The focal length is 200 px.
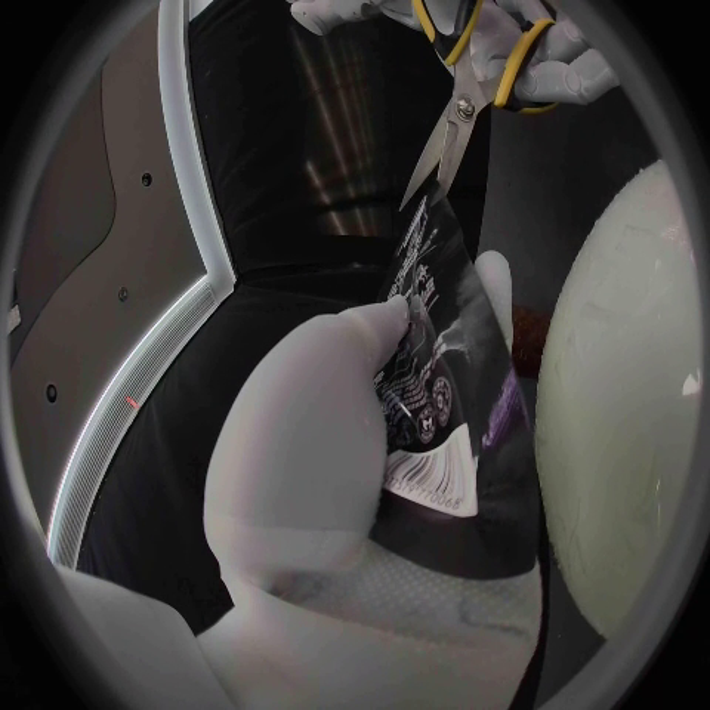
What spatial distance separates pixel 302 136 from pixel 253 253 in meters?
0.852

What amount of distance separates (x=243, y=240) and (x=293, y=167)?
0.687 meters

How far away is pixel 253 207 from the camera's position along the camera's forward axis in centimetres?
118.8

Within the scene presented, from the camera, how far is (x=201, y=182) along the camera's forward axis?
1009mm

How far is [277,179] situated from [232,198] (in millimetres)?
440

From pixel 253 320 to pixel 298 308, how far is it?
1.031 feet

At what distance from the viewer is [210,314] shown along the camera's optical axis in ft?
4.443

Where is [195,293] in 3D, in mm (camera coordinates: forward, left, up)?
(1238, 1258, 385)

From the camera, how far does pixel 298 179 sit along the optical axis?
102.7 cm

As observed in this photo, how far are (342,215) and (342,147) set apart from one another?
32.4cm

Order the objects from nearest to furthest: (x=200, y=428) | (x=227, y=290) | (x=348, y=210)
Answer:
(x=200, y=428) → (x=348, y=210) → (x=227, y=290)

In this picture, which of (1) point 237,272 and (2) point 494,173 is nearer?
(2) point 494,173

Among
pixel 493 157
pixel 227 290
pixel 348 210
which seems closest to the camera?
pixel 493 157

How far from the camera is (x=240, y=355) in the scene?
997mm

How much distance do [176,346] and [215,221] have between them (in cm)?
83.3

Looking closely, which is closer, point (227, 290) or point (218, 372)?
point (218, 372)

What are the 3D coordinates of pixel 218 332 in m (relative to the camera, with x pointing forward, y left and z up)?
(1.191, 0.965, 0.130)

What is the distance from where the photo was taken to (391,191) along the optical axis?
93.4 cm

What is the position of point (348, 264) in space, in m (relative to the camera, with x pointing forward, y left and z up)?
(1.297, 0.065, 0.492)

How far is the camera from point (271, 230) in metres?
1.272

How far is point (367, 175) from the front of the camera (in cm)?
91.9

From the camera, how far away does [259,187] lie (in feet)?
3.561

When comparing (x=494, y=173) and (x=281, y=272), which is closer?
(x=494, y=173)
